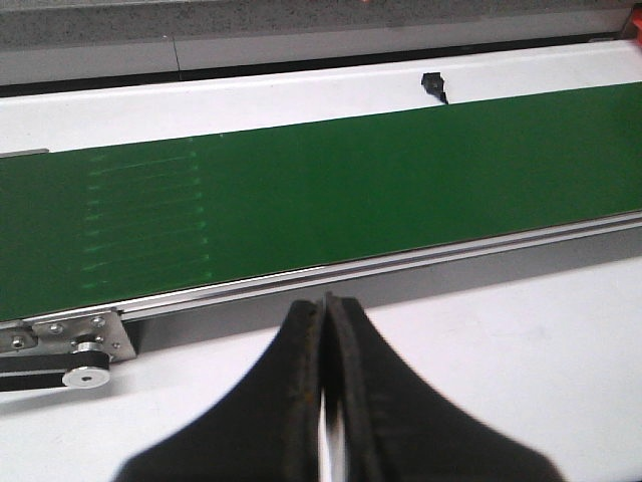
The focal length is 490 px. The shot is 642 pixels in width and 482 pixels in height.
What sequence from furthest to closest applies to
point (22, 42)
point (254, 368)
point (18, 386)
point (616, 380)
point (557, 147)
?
point (22, 42) > point (557, 147) > point (616, 380) > point (18, 386) > point (254, 368)

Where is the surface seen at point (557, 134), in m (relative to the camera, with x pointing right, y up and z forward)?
(0.204, 0.073, 0.429)

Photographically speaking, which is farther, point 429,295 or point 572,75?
point 572,75

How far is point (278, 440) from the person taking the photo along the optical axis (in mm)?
64

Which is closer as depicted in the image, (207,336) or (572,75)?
(207,336)

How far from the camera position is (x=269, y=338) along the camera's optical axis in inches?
14.72

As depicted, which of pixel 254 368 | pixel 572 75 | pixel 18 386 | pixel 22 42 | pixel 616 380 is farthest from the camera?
pixel 572 75

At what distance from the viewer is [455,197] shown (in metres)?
0.378

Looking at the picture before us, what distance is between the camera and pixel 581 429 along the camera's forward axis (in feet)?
1.113

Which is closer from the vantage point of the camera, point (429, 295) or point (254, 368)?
point (254, 368)

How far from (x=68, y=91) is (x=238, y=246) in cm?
35.2

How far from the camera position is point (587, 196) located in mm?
383

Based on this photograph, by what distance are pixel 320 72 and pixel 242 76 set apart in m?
0.094

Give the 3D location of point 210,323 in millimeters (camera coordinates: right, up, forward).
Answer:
(-86, -81, 379)

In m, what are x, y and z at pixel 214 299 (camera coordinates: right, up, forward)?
(-0.072, -0.054, 0.329)

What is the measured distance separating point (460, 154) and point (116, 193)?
0.274m

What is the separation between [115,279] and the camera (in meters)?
0.321

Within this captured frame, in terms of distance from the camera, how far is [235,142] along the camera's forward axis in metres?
0.409

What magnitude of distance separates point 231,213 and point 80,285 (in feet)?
0.356

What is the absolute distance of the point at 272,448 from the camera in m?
0.062

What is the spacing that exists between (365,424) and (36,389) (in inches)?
12.46

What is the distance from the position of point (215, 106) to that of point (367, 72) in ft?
0.624

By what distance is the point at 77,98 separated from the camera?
1.782ft
